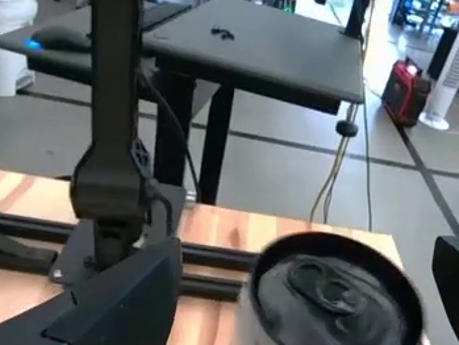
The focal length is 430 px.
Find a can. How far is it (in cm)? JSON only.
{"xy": [330, 308], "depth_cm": 12.2}
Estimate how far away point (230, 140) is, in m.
2.613
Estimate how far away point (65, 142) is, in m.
2.213
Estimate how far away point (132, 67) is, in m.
0.381
